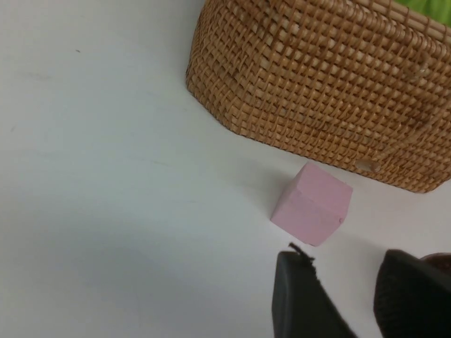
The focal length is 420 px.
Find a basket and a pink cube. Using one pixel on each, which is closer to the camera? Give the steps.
Basket: at (333, 78), depth ≈ 28.7 cm
Pink cube: at (312, 207), depth ≈ 25.7 cm
Depths: 25.7 < 28.7
Closer to the camera: pink cube
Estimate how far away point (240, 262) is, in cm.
24.7
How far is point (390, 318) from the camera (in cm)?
11.1
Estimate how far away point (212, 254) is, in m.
0.244
